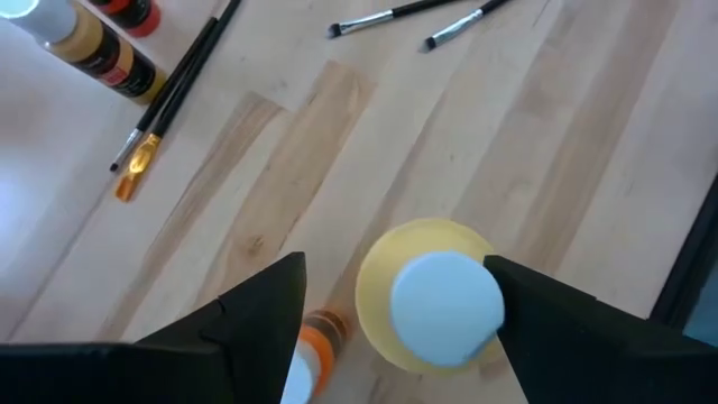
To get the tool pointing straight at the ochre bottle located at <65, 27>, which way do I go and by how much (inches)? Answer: 7.1in left and 3.2in up to line up with the ochre bottle located at <65, 27>.
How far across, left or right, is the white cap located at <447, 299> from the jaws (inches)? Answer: For the white cap located at <447, 299>: 0.4in right.
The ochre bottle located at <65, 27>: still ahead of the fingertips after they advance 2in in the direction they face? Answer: yes
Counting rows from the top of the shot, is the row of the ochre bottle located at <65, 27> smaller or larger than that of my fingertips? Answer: The row number is smaller for the ochre bottle located at <65, 27>.
